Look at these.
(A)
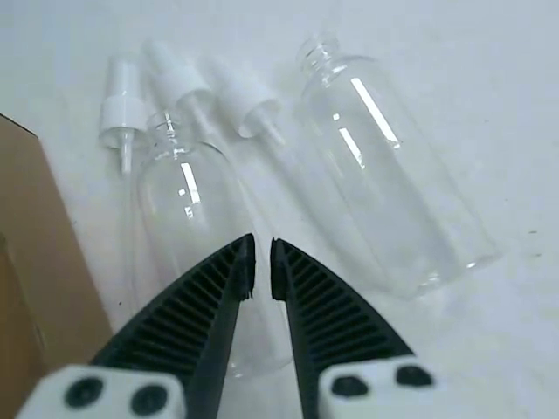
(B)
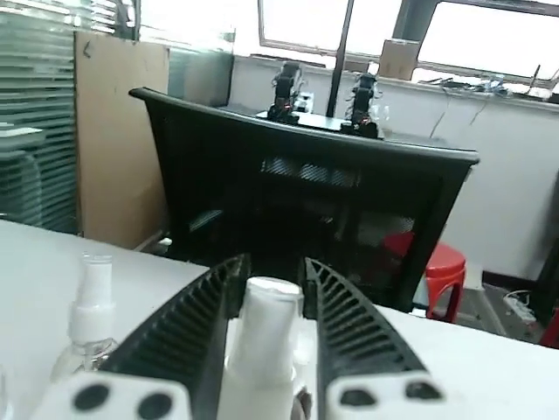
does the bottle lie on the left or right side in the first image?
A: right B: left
A
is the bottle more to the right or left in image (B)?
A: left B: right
A
